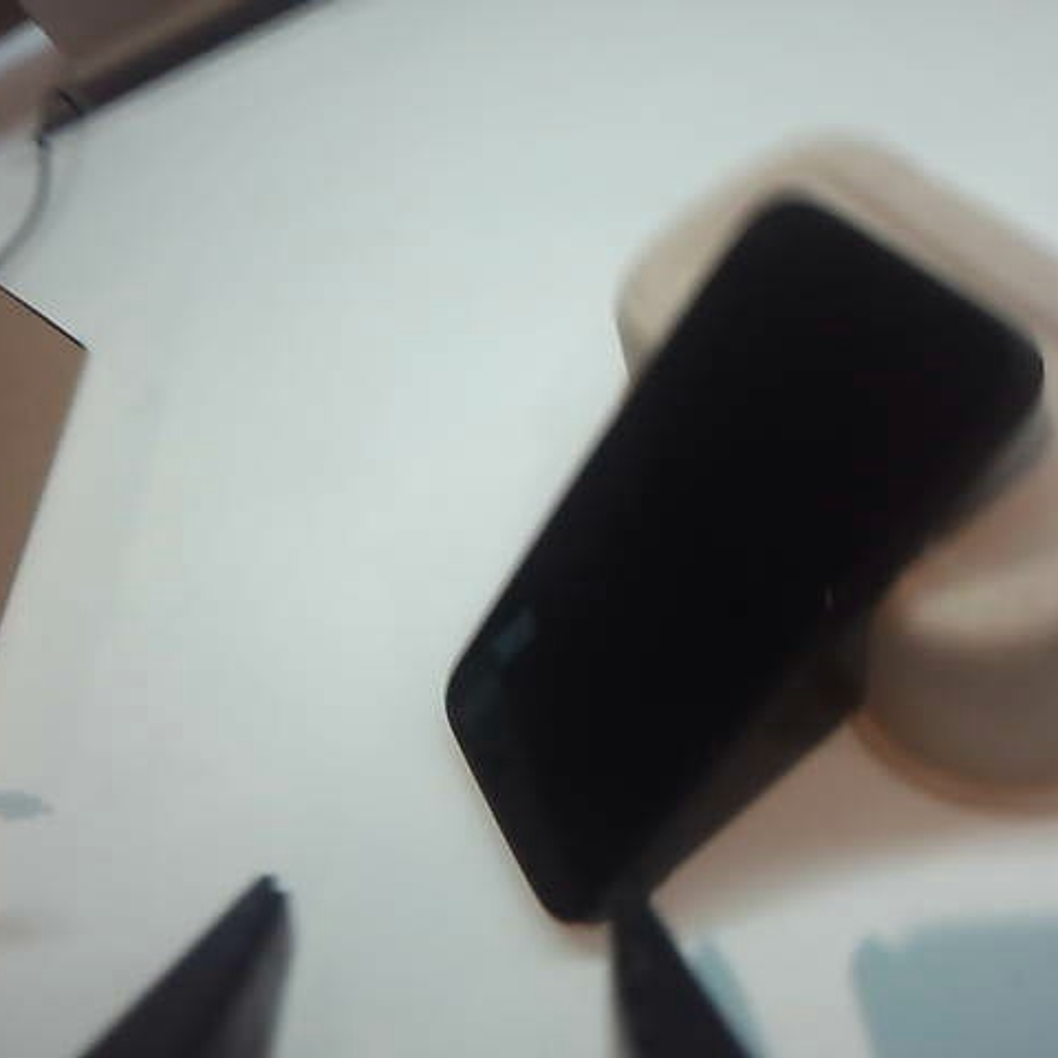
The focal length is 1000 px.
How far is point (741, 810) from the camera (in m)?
0.24
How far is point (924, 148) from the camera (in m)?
0.33
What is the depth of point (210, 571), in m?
0.37
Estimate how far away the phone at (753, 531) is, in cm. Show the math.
True span ≈ 16.4 cm
Endpoints: (529, 880), (921, 270)
Apparent span = sqrt((921 - 529)^2 + (880 - 270)^2) = 725 px
Distance from the camera = focal length * true span / apparent span = 1000 * 16.4 / 725 = 22.6 cm
